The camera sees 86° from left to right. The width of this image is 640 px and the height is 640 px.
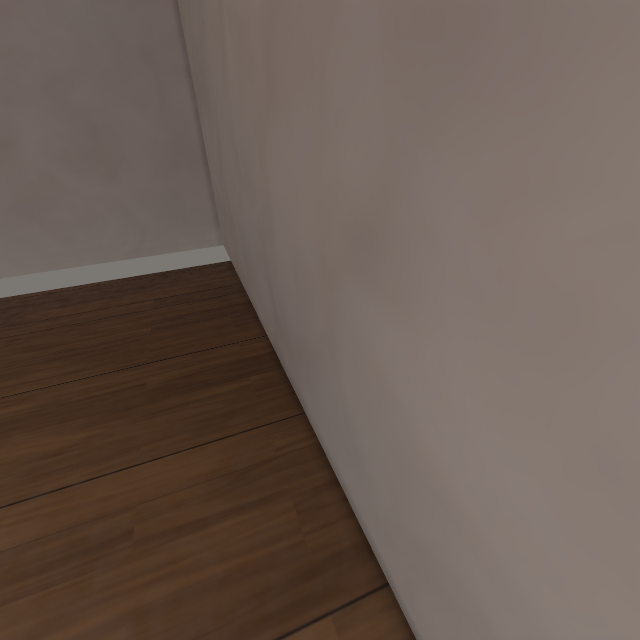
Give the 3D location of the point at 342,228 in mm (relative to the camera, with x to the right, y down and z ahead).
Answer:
(35, -143, 536)

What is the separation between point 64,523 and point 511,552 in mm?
990

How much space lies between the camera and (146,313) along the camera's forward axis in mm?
1789

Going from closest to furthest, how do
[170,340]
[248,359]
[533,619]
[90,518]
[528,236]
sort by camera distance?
[528,236], [533,619], [90,518], [248,359], [170,340]

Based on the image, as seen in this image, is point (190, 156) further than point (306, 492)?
Yes

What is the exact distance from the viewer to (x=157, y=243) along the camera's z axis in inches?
102.00

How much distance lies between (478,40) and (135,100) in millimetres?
2599

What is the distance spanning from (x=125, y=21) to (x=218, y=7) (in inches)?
59.22

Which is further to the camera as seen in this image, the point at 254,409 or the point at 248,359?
the point at 248,359

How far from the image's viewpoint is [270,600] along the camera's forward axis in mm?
683

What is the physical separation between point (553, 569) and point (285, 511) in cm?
67.1

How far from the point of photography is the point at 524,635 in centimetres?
34.0

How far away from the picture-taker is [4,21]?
1.832 metres

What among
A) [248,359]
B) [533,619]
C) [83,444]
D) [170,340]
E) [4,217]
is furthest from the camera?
[4,217]

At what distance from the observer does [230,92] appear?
1.137m

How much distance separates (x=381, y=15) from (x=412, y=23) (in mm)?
58

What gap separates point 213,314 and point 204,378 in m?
0.521

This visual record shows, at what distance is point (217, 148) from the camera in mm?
1781

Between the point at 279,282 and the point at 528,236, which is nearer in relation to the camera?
the point at 528,236

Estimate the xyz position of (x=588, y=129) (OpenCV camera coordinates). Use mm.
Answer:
(151, -107, 194)

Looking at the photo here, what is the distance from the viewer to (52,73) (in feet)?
6.511

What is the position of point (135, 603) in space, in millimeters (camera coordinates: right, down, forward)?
(-370, 568, 688)

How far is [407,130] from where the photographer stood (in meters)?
0.340
